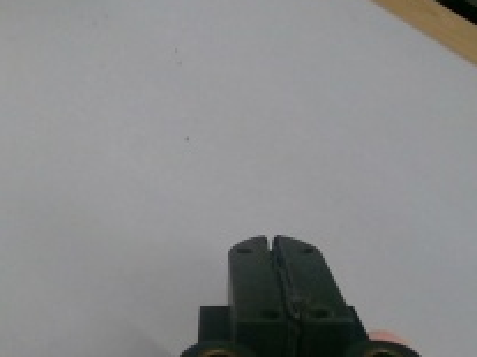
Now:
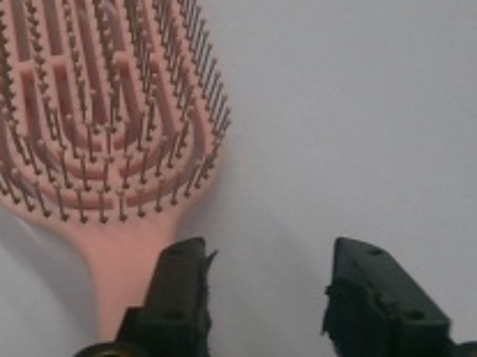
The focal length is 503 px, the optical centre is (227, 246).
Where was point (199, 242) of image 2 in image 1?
moved
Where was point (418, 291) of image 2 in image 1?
on the gripper
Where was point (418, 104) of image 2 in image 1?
out of view
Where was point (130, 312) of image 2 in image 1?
on the gripper
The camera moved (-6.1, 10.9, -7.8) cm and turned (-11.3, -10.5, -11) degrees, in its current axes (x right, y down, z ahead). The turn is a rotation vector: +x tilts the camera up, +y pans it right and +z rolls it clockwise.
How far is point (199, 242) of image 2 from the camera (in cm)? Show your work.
Same point in image 1: it moved, so can't triangulate
Estimated depth: about 10.9 cm
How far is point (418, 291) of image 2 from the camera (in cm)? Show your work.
Same point in image 1: it moves with the camera, so can't triangulate
Estimated depth: about 8.3 cm
